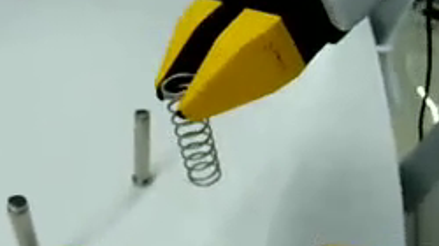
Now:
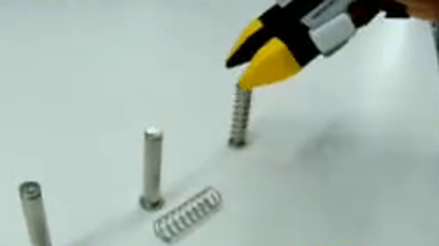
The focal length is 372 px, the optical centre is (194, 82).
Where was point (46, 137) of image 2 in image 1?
out of view
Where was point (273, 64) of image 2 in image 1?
moved
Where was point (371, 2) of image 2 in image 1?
moved
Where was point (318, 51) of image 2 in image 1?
moved
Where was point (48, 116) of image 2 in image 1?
out of view
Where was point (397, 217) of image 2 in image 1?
out of view
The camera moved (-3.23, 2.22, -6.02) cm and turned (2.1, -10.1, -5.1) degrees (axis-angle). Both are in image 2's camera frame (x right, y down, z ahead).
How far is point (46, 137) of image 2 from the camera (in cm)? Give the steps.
In image 1: out of view, so can't triangulate
Depth by eye ≈ 31.2 cm
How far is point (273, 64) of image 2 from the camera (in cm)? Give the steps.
In image 1: it moved, so can't triangulate
Depth by eye ≈ 27.2 cm
